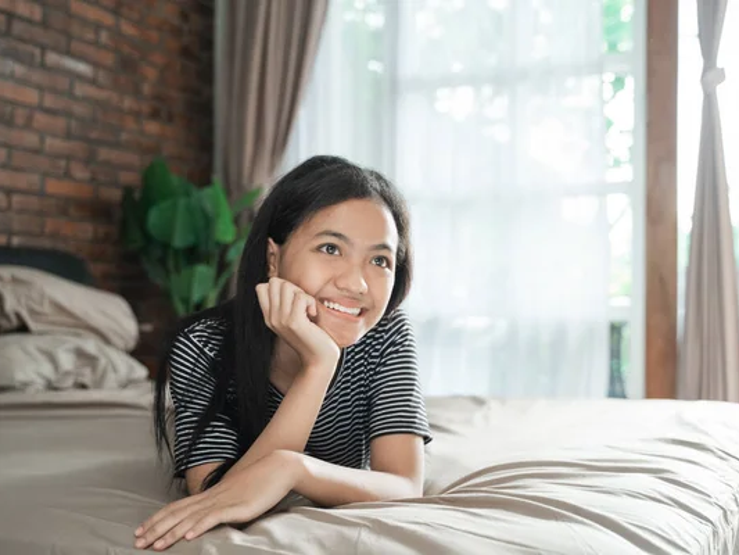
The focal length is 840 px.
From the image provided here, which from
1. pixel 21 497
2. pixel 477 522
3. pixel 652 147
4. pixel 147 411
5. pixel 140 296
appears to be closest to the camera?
pixel 477 522

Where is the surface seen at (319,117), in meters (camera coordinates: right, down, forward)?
(-0.23, -0.74, 3.90)

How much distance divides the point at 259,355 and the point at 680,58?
259 centimetres

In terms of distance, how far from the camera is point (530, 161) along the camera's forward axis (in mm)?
3399

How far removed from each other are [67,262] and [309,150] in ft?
4.18

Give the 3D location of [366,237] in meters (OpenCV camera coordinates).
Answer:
(0.00, -0.06, 1.21)

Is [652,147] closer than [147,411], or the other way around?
[147,411]

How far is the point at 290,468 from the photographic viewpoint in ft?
3.37

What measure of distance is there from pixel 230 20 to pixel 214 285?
1361mm

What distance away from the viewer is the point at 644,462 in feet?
4.34

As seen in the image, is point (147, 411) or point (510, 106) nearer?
point (147, 411)

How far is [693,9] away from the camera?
3207mm

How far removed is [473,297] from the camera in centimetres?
349

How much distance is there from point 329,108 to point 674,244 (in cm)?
165

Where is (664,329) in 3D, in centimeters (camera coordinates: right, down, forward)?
(112, 20, 317)

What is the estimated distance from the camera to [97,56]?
11.8 ft

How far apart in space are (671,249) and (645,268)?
0.40 feet

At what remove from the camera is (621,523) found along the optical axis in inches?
37.6

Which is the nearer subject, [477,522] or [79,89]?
[477,522]

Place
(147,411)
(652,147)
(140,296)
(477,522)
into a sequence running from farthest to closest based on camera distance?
(140,296) → (652,147) → (147,411) → (477,522)

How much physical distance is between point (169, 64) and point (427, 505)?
340cm

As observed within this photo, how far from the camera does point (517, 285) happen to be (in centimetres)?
340

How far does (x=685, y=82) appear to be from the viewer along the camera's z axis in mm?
3216
